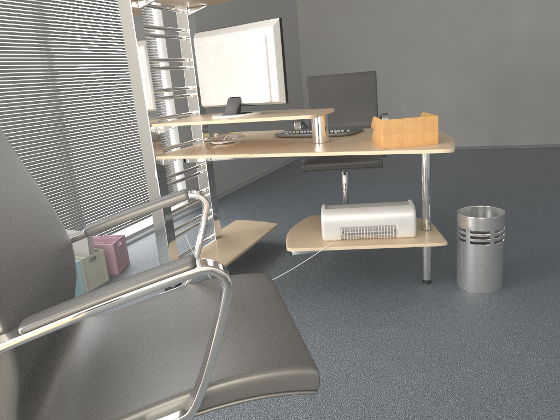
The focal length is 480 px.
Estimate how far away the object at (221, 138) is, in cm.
275.4
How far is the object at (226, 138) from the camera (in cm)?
265.6
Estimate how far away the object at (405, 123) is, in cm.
212.3
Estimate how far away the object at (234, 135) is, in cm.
293.6
